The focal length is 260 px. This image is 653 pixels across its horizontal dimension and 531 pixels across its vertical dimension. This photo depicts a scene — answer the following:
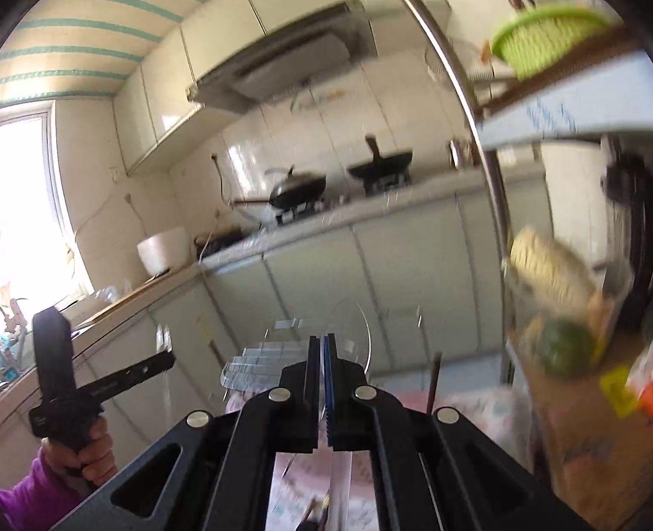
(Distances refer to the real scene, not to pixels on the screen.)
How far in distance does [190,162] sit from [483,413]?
2.049m

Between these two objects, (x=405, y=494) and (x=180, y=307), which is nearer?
(x=405, y=494)

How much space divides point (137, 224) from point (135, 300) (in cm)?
85.2

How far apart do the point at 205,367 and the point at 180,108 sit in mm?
1347

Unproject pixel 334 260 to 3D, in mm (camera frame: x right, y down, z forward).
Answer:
(30, -18, 993)

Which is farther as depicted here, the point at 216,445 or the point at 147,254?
the point at 147,254

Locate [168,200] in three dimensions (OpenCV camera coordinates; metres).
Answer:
(-1.179, -0.502, 1.669)

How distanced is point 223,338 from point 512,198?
140.9 cm

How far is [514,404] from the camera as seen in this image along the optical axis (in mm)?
279

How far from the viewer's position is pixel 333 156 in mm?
1393

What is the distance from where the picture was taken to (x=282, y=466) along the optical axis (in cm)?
31.3

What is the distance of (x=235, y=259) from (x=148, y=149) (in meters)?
0.977

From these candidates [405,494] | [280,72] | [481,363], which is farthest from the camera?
[280,72]

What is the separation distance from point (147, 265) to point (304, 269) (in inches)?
37.01

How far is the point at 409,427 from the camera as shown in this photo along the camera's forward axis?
0.061m

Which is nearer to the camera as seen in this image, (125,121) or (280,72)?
(280,72)

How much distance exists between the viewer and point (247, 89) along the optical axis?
3.653 ft

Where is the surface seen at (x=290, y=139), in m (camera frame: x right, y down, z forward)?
(-0.211, -0.745, 1.412)

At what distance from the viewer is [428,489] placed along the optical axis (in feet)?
0.130

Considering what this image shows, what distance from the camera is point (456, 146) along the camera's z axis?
983 mm

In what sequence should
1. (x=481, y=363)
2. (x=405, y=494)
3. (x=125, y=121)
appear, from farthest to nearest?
(x=125, y=121) > (x=481, y=363) > (x=405, y=494)

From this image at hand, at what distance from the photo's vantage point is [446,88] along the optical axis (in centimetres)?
108.2

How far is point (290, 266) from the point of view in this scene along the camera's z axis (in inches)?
41.33
